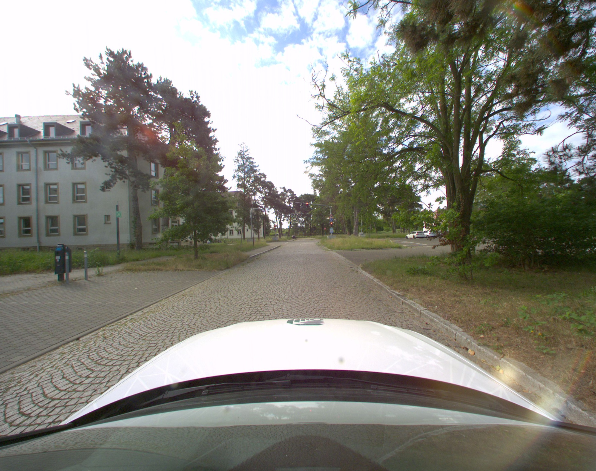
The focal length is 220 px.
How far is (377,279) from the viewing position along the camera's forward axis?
6.94 meters

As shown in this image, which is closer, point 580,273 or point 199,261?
point 580,273

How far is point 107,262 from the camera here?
12.8 metres

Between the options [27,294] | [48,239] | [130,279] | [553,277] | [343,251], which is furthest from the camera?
[48,239]

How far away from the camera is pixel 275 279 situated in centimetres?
756

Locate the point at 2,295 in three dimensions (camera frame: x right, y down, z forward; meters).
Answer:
(-8.63, 1.75, 6.42)

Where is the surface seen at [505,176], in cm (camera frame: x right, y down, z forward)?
(826, -230, 906)

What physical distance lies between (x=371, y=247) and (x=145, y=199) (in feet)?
85.6

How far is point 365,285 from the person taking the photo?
677 cm

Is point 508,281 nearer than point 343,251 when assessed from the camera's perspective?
Yes

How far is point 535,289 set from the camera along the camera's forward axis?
4966mm

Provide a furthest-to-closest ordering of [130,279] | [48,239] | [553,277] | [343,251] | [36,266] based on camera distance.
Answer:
[48,239] > [343,251] > [36,266] > [130,279] > [553,277]

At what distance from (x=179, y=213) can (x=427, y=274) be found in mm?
13991

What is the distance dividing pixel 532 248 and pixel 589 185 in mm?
2005

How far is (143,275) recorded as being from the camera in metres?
9.73

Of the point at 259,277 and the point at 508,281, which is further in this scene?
the point at 259,277

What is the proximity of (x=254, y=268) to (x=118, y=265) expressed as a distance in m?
8.34

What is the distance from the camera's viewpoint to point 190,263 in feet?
37.3

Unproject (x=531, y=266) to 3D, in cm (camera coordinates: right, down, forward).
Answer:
(721, 101, 700)

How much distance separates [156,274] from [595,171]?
1481 cm

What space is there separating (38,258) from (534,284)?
1993 cm

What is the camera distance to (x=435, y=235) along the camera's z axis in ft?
20.0

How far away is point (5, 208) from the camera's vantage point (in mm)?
23939
